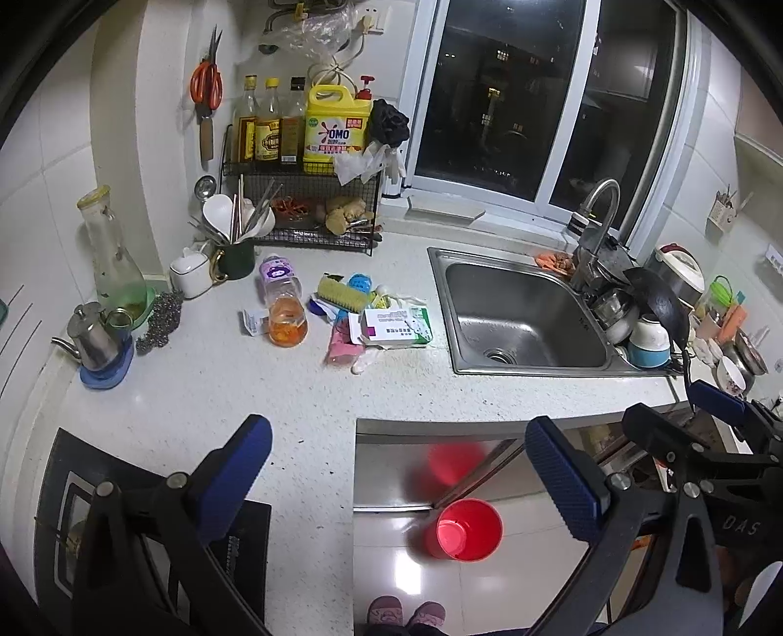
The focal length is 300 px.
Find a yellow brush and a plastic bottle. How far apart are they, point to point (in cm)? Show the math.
Yellow brush: at (335, 292), depth ≈ 49.9 cm
Plastic bottle: at (278, 279), depth ≈ 49.6 cm
Gap in the image plane ≈ 10.9 cm
Depth gap = 49.9 − 49.6 = 0.3 cm
Total distance = √(gap in the image plane² + depth gap²) = √(10.9² + 0.3²) = 10.9 cm
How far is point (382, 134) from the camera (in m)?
0.533
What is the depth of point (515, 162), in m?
0.756
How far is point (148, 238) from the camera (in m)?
0.405
